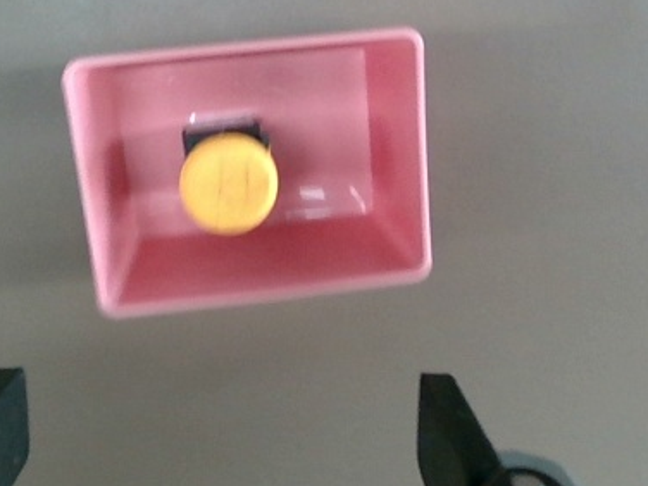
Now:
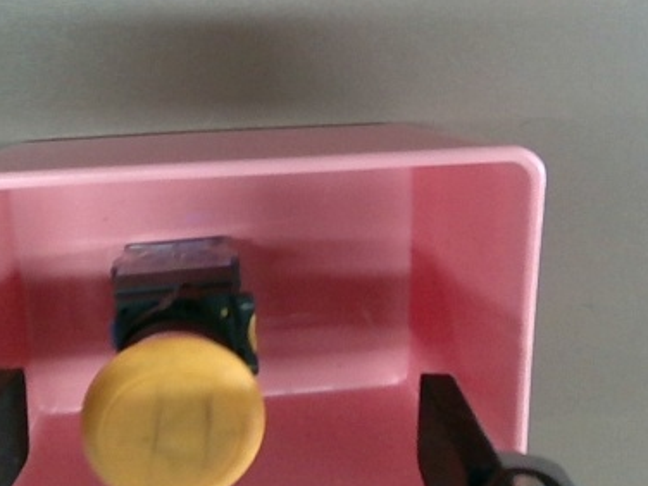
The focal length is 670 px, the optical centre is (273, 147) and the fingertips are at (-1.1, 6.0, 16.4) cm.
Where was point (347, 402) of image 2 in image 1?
[333, 222]
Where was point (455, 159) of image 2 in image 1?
[374, 37]
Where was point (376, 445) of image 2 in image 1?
[350, 235]
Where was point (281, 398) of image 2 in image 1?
[291, 222]
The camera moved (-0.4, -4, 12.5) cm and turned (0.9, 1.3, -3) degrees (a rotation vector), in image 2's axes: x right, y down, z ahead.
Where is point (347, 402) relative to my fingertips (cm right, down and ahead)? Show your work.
In image 1: (333, 222)
Lens distortion: small
Without the rotation = (333, 222) rotated by (-0.9, -1.3, 3) degrees = (314, 235)
Shift in y = 235 - 402 = -167 px
Pixels from centre = 235 - 147 = 88 px
Depth = (focal length · move down - pixels from centre · move ahead) / shift = (670 · (-4) - 88 · 12.5) / (-167) = (-2680 - 1100) / (-167) = -3780 / (-167) = 22.6 cm
Right of the camera = (x - centre x) · depth / focal length = (347 - 273) · 22.6 / 670 = 2.5 cm
Down from the camera = (y - centre y) · depth / focal length = (402 - 147) · 22.6 / 670 = 8.6 cm
From the fingertips = (right, down, depth) - fingertips = (2.5, 8.6, 22.6) - (-1.1, 6.0, 16.4) = (3.6, 2.6, 6.2) cm
Would the fingertips close on that exact spot? no
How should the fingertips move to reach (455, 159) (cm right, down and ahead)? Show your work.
In image 1: (374, 37)
Lens distortion: small
Without the rotation = (374, 37) rotated by (-0.9, -1.3, 3) degrees = (364, 53)
Shift in y = 53 - 159 = -106 px
Pixels from centre = 53 - 147 = -94 px
Depth = (focal length · move down - pixels from centre · move ahead) / shift = (670 · (-4) - (-94) · 12.5) / (-106) = (-2680 - (-1175)) / (-106) = -1505 / (-106) = 14.2 cm
Right of the camera = (x - centre x) · depth / focal length = (455 - 273) · 14.2 / 670 = 3.9 cm
Down from the camera = (y - centre y) · depth / focal length = (159 - 147) · 14.2 / 670 = 0.3 cm
From the fingertips = (right, down, depth) - fingertips = (3.9, 0.3, 14.2) - (-1.1, 6.0, 16.4) = (5.0, -5.7, -2.2) cm
Would the fingertips close on that exact spot? no
